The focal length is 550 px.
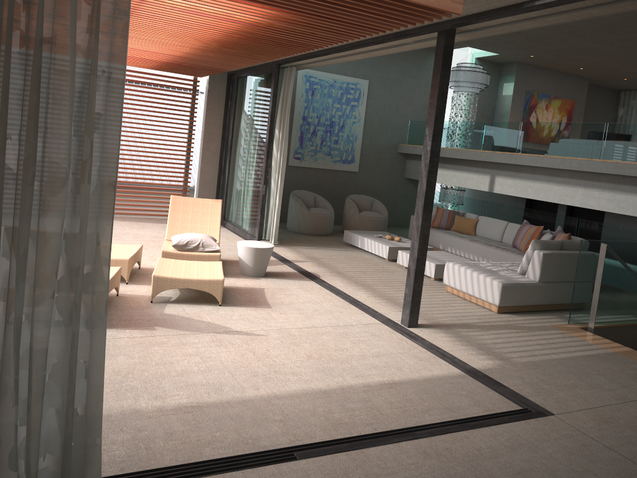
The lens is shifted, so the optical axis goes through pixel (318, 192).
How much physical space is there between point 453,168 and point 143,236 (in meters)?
6.39

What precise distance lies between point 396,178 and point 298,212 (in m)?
3.39

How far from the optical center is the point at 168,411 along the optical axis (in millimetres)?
3350

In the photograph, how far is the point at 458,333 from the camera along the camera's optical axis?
17.9 feet

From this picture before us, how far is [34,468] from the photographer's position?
2223 millimetres

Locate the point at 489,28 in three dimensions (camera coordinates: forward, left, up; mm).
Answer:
(5029, -1562, 1504)

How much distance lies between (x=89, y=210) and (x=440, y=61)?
3.89 m

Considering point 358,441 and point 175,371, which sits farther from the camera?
point 175,371

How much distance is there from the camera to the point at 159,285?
17.7 ft

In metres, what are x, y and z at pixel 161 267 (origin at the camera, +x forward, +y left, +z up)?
(5.72, 1.64, -0.78)

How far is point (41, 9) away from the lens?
2019 mm

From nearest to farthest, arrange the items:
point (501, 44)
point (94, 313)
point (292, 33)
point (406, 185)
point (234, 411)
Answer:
1. point (94, 313)
2. point (234, 411)
3. point (292, 33)
4. point (501, 44)
5. point (406, 185)

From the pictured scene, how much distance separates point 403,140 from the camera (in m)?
12.9

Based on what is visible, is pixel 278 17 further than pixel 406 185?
No

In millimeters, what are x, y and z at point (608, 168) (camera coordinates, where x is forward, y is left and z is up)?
(8071, -4260, 350)

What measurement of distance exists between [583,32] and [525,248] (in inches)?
172

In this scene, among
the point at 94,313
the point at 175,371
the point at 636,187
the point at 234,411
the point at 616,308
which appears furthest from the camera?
the point at 636,187

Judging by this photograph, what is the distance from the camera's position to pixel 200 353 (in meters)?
4.30

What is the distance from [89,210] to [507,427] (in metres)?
2.94

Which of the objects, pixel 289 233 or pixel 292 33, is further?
pixel 289 233

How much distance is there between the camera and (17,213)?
205 cm

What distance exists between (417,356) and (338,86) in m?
8.08

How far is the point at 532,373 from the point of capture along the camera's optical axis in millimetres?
4605
